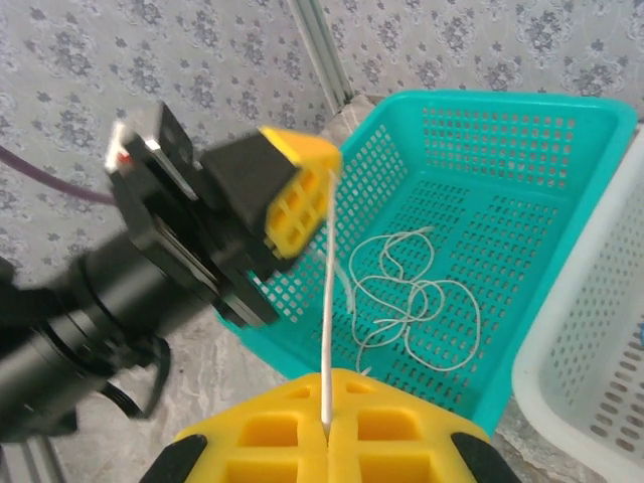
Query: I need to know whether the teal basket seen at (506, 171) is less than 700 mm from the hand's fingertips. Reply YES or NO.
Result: YES
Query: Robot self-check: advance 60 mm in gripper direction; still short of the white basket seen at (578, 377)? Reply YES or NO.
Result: YES
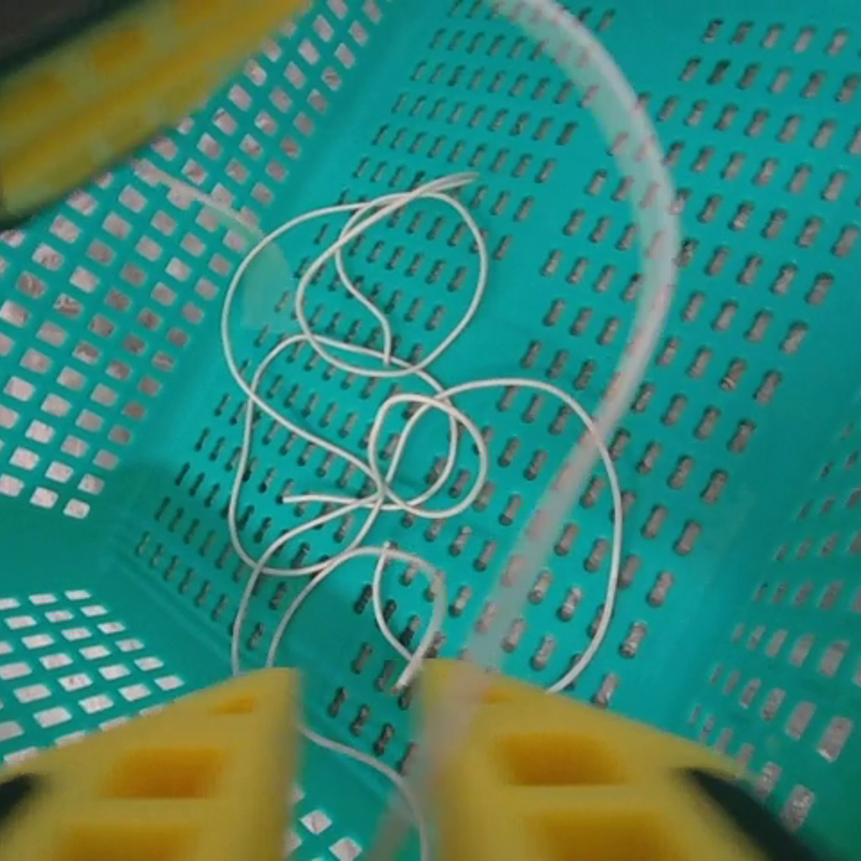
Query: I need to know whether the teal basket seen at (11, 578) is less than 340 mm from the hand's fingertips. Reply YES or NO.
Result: YES
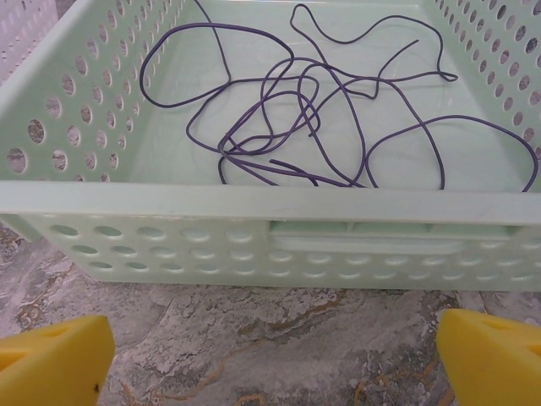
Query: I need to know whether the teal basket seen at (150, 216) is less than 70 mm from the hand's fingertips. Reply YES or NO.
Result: YES
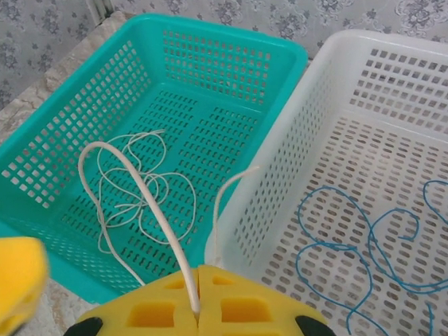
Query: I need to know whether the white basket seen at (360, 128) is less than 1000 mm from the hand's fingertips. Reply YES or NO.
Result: YES
